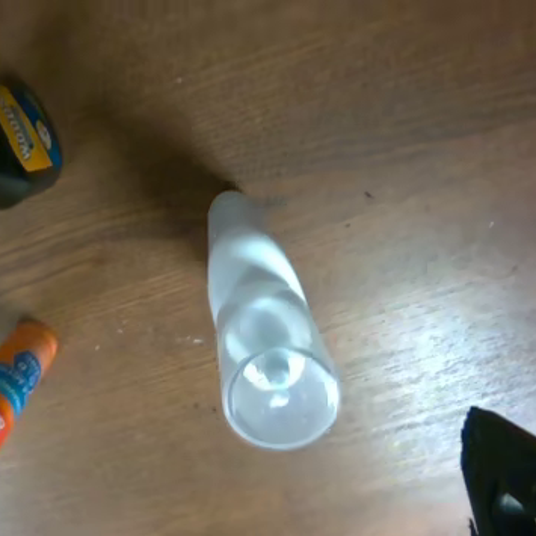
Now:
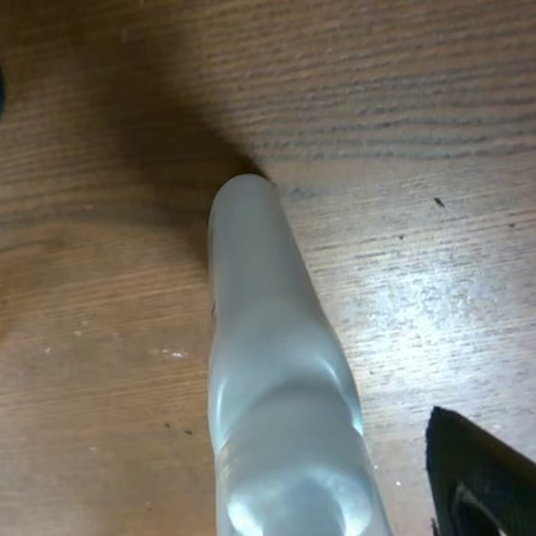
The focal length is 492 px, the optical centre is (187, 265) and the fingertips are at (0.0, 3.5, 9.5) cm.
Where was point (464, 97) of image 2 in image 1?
[367, 123]
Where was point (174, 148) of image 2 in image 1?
[177, 180]
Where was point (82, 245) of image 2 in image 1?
[118, 259]
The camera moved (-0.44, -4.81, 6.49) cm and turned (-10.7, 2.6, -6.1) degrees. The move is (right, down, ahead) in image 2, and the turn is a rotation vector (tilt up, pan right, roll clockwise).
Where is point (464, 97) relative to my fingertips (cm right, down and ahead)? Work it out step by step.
Same point in image 1: (367, 123)
Lens distortion: small
Corrected for the turn = (367, 123) rotated by (10.7, -2.6, 6.1) degrees = (374, 41)
Shift in x = 374 - 464 = -90 px
Pixels from centre = 374 - 187 = 187 px
Depth = (focal length * move right - pixels from centre * move ahead) / shift = (492 * (-0.44) - 187 * 6.49) / (-90) = (-216.48 - 1213.63) / (-90) = -1430.11 / (-90) = 15.9 cm
Right of the camera ~ 9.1 cm
Down from the camera ~ -5.5 cm
Offset = (right, down, depth) - fingertips = (9.1, -5.5, 15.9) - (0.0, 3.5, 9.5) = (9.1, -9.0, 6.4) cm
Between the fingers? no
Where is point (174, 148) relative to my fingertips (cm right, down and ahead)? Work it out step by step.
Same point in image 1: (177, 180)
Lens distortion: small
Corrected for the turn = (177, 180) rotated by (10.7, -2.6, 6.1) degrees = (168, 79)
Shift in y = 79 - 148 = -69 px
Pixels from centre = 79 - 265 = -186 px
Depth = (focal length * move down - pixels from centre * move ahead) / shift = (492 * (-4.81) - (-186) * 6.49) / (-69) = (-2366.52 - (-1207.14)) / (-69) = -1159.38 / (-69) = 16.8 cm
Right of the camera = (x - centre x) * depth / focal length = (174 - 187) * 16.8 / 492 = -0.4 cm
Down from the camera = (y - centre y) * depth / focal length = (148 - 265) * 16.8 / 492 = -4.0 cm
Offset = (right, down, depth) - fingertips = (-0.4, -4.0, 16.8) - (0.0, 3.5, 9.5) = (-0.4, -7.5, 7.3) cm
Between the fingers? no
